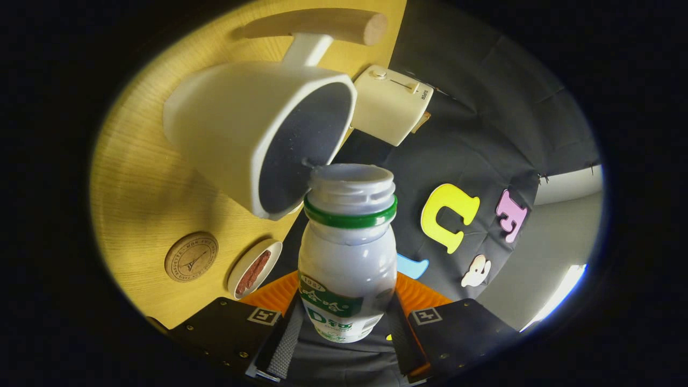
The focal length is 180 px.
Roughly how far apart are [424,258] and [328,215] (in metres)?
0.851

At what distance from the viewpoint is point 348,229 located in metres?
0.074

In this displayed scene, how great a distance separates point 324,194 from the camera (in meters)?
0.074

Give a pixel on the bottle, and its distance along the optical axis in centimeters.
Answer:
(346,258), 7.8 centimeters

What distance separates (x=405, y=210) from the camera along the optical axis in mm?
773

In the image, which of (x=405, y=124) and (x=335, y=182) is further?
(x=405, y=124)

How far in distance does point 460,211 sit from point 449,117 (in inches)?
25.79

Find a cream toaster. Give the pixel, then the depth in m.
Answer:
[391, 104], 0.365 m

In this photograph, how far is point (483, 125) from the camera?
34.32 inches

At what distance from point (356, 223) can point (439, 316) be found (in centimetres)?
7.0

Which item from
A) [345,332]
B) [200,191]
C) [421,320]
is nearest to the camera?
[421,320]

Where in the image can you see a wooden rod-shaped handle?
(322, 27)

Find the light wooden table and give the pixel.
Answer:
(145, 183)

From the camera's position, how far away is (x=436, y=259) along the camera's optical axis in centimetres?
77.1

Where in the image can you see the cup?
(258,134)

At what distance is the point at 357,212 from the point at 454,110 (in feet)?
4.062

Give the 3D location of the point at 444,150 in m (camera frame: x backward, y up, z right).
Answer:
(-0.818, 0.311, 0.513)

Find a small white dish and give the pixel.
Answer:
[255, 269]

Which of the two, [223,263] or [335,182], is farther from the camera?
[223,263]

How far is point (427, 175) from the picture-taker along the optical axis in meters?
0.797

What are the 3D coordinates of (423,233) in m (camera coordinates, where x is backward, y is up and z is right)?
(-0.775, -0.180, 0.355)

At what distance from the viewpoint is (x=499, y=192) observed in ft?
2.780

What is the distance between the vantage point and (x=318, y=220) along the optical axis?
7.7 cm
